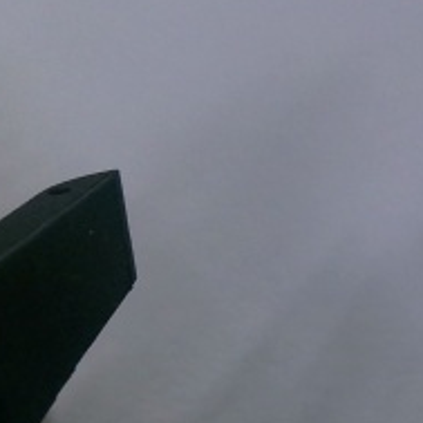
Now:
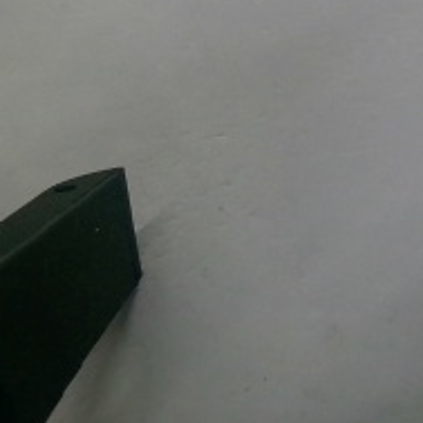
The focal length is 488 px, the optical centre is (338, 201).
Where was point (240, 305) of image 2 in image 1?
out of view
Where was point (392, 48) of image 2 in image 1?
[367, 216]
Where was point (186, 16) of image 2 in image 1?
[213, 206]
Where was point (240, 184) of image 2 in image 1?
[264, 342]
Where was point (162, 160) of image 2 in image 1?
[207, 327]
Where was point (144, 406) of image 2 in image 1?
out of view
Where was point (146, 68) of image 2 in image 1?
[188, 253]
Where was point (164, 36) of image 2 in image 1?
[199, 225]
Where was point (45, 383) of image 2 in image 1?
on the gripper
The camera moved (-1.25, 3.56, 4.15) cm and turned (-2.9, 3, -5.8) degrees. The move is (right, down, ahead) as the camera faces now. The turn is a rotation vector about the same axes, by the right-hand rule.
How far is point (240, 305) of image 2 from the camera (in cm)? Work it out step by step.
Same point in image 1: out of view, so can't triangulate
Estimated depth: about 9.4 cm
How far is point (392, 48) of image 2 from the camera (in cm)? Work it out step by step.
Same point in image 1: (367, 216)
Lens distortion: small
Without the rotation = (367, 216) rotated by (2.9, -3, 5.8) degrees = (341, 193)
Shift in y = 193 - 48 = 145 px
Pixels from centre = 193 - 201 = -8 px
Depth = (focal length * move down - pixels from centre * move ahead) / shift = (488 * 3.56 - (-8) * 4.15) / 145 = (1737.28 - (-33.2)) / 145 = 1770.48 / 145 = 12.2 cm
